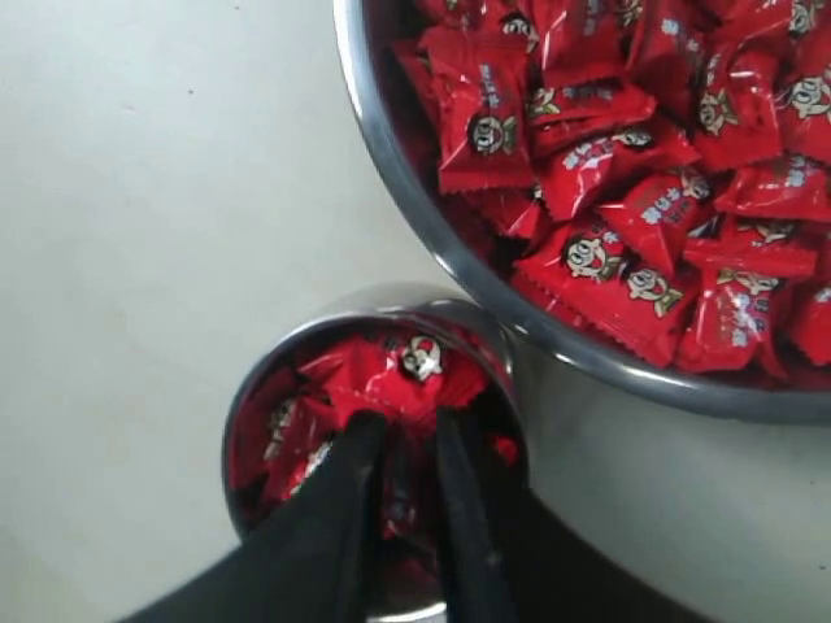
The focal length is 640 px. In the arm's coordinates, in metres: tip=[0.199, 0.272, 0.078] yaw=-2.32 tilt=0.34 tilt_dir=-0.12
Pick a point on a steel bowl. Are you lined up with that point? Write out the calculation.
Steel bowl: at (387, 113)
Going straight down, the gripper lands at: (421, 434)
Offset right in the image ≈ -0.019 m
Offset up in the image ≈ 0.073 m
Image right, in the arm's axes = (cos(yaw), sin(yaw)) = (cos(-2.32), sin(-2.32)) = (-0.681, -0.732)
Image up, in the arm's axes = (-sin(yaw), cos(yaw)) = (0.732, -0.681)
Move = offset right × image right + offset up × image up = -0.019 × (-0.681, -0.732) + 0.073 × (0.732, -0.681) = (0.066, -0.036) m
New position = tip + move = (0.199, 0.272) + (0.066, -0.036) = (0.265, 0.236) m
Distance to move = √(0.066² + (-0.036)²) = 0.075 m
Lined up (within 0.02 m)? 0.075 ≥ 0.02, so no
